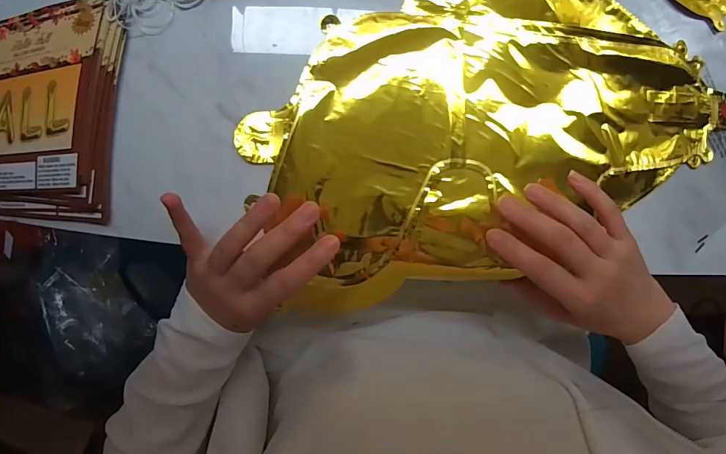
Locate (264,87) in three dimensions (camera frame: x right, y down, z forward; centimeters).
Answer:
(-8.2, -10.9, 34.5)

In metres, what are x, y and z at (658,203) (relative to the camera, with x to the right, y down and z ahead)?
(0.262, -0.020, 0.342)

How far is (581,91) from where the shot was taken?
338 mm

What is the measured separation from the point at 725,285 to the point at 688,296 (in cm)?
8.9

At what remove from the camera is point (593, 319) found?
30.6 cm

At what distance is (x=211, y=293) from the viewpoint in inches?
13.07

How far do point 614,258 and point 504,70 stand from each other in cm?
17.2

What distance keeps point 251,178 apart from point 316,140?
0.059m

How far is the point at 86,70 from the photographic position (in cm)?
32.5

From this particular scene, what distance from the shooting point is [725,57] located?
33.0 centimetres

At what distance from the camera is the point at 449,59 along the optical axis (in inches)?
13.30

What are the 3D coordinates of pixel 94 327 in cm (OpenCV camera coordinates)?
(-48.4, 17.5, 68.5)

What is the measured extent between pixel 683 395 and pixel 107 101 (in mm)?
567

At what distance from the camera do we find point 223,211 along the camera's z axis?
35.2cm

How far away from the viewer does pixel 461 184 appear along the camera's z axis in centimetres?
34.4

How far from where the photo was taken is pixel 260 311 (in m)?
0.324
